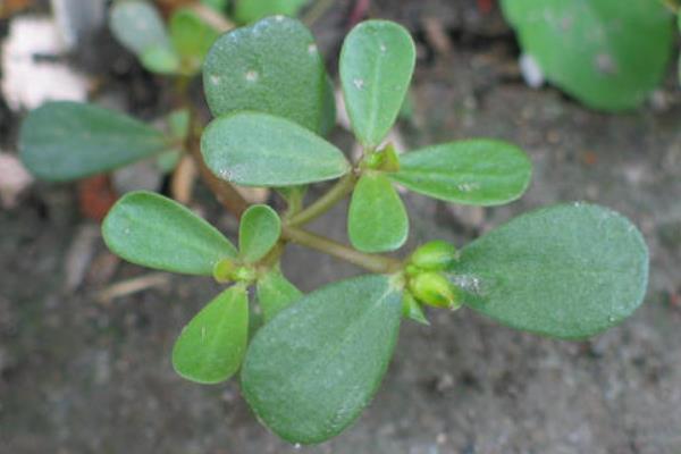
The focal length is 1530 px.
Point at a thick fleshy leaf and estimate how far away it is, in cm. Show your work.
Pixel: (556, 271)
Edge pixels: (452, 278), (647, 265)
Size in pixels = √((647 − 452)² + (278 − 265)²) = 195 px
Physical size ≈ 2.2 cm
Depth = focal length × physical size / size in pixels = 1530 × 2.2 / 195 = 17.3 cm
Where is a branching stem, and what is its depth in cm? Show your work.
Pixel: (341, 251)
Edge pixels: (282, 230), (397, 269)
Size in pixels = √((397 − 282)² + (269 − 230)²) = 121 px
Physical size ≈ 1.4 cm
Depth = focal length × physical size / size in pixels = 1530 × 1.4 / 121 = 17.7 cm
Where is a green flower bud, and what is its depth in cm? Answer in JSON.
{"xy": [435, 291], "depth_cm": 16.9}
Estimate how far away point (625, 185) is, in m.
0.230
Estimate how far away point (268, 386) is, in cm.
16.8
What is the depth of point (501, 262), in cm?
17.4
